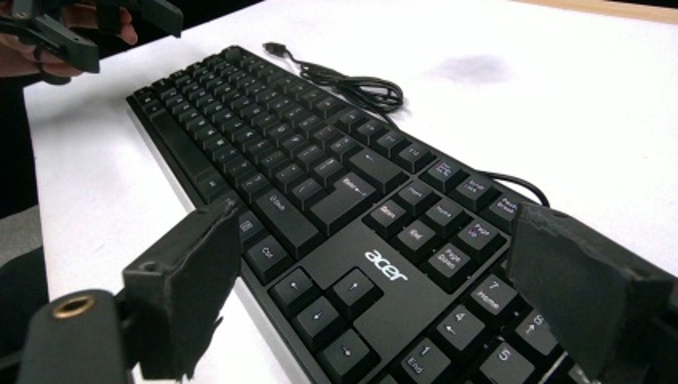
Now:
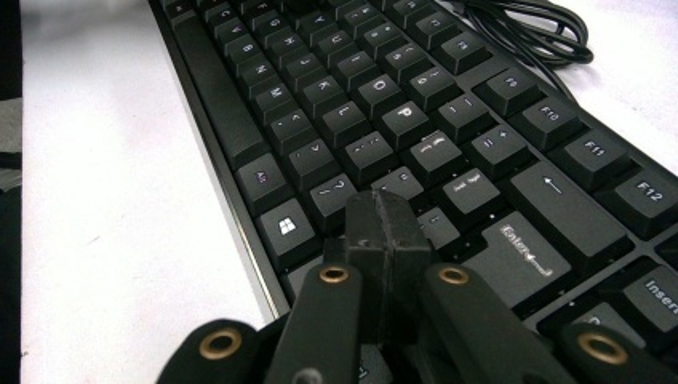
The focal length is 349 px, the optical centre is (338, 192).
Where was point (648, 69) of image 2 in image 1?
[437, 106]
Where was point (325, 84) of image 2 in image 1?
[249, 133]
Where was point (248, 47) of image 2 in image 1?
[202, 122]
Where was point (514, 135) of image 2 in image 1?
[351, 139]
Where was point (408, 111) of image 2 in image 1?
[297, 138]
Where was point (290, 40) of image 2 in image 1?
[228, 115]
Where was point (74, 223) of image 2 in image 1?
[84, 241]
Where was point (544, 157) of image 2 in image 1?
[368, 148]
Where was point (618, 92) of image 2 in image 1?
[421, 119]
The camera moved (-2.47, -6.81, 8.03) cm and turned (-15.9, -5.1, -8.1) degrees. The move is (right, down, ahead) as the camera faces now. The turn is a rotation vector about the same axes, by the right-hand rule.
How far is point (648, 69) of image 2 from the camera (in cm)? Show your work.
In image 1: (437, 106)
Lens distortion: small
Corrected for the turn = (437, 106) rotated by (15.9, 5.1, 8.1) degrees = (506, 8)
Disparity in x = 506 - 648 = -142 px
Pixels from centre = 506 - 338 = 168 px
Depth = (focal length * move right - pixels from centre * move ahead) / disparity = (349 * (-2.47) - 168 * 8.03) / (-142) = (-862.03 - 1349.04) / (-142) = -2211.07 / (-142) = 15.6 cm
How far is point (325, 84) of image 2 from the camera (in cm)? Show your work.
In image 1: (249, 133)
Lens distortion: small
Corrected for the turn = (249, 133) rotated by (15.9, 5.1, 8.1) degrees = (292, 17)
Disparity in y = 17 - 84 = -67 px
Pixels from centre = 17 - 192 = -175 px
Depth = (focal length * move down - pixels from centre * move ahead) / disparity = (349 * (-6.81) - (-175) * 8.03) / (-67) = (-2376.69 - (-1405.25)) / (-67) = -971.44 / (-67) = 14.5 cm
